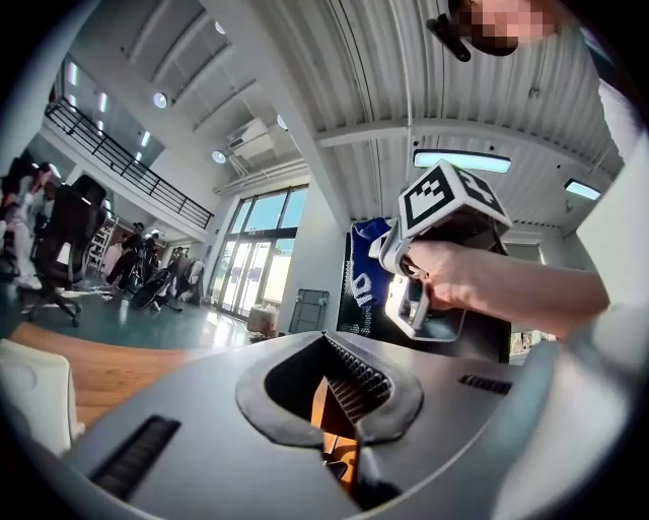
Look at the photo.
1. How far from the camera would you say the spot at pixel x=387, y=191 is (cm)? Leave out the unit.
227
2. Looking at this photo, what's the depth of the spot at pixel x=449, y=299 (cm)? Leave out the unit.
12
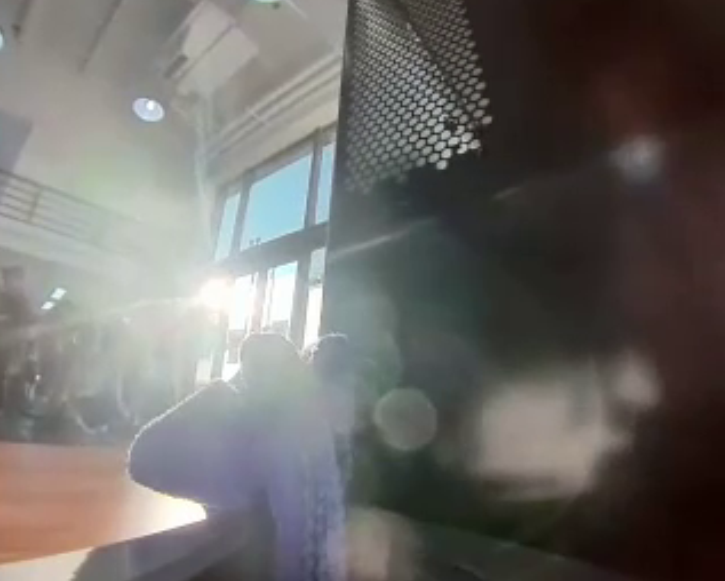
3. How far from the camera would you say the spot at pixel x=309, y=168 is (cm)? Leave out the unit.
504
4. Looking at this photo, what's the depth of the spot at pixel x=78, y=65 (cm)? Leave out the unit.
455
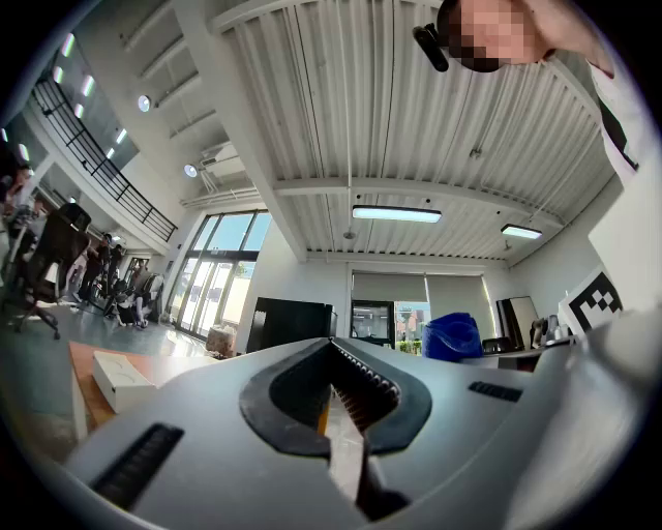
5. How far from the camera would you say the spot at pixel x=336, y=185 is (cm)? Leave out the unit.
180
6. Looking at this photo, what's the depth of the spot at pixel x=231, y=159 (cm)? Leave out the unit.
395
